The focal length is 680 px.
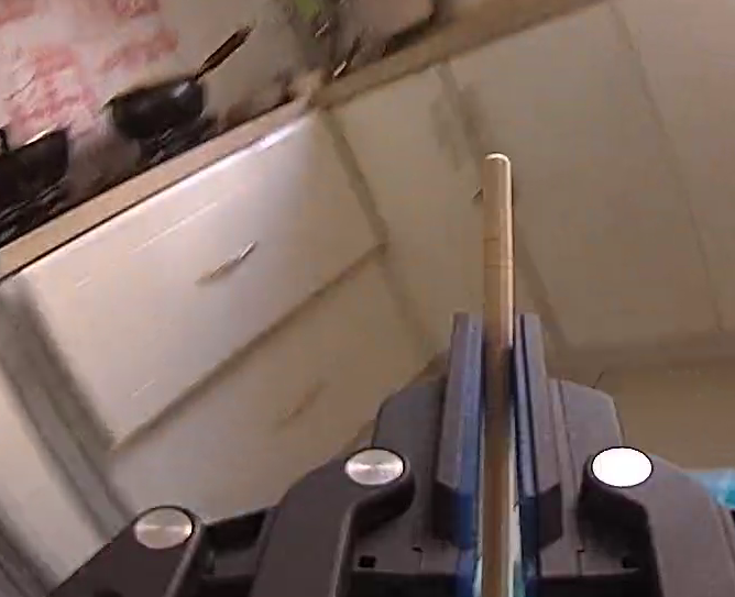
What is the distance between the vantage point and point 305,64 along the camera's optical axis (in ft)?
6.29

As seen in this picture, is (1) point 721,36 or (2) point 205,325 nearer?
(1) point 721,36

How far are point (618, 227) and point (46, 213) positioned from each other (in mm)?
1094

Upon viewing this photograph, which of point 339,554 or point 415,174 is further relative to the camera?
point 415,174

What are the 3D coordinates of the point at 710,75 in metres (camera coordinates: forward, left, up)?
(0.907, -0.527, 0.337)

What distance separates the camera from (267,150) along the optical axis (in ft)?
4.42

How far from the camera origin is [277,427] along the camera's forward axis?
136.0 cm

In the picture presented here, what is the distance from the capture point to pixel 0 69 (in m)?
1.48

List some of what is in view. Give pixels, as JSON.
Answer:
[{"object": "thin pale chopstick", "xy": [496, 250]}]

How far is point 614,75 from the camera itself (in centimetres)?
101.4

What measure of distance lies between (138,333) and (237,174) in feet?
1.22

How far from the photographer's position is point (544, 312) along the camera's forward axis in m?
1.39

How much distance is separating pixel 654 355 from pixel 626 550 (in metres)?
1.31

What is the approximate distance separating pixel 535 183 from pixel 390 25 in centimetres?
71.6

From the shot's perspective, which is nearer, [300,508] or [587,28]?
[300,508]

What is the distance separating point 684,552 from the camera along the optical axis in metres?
0.07

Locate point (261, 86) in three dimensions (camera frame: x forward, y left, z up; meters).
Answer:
(2.024, 0.346, 0.645)

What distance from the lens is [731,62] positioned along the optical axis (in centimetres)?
87.4
